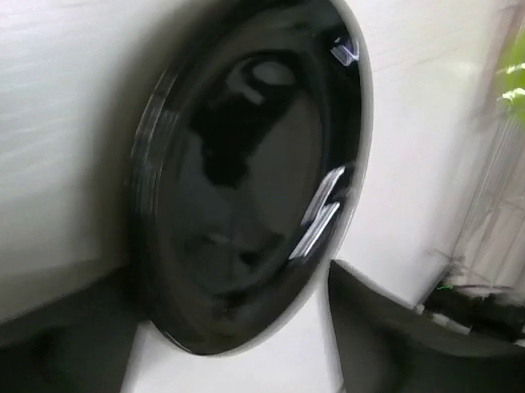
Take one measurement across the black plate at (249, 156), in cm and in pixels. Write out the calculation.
Actual size ≈ 13.0 cm
Edge pixels: (155, 323), (333, 4)
Apparent size = √((333 − 155)² + (323 − 4)²) = 365 px
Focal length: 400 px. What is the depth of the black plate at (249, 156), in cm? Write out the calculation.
Depth = focal length × actual size / apparent size = 400 × 13.0 / 365 = 14.2 cm
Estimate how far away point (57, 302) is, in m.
0.098
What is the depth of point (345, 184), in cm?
21.1
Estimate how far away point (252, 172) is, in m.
0.155
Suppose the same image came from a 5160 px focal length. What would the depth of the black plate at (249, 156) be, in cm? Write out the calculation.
Depth = focal length × actual size / apparent size = 5160 × 13.0 / 365 = 183.8 cm
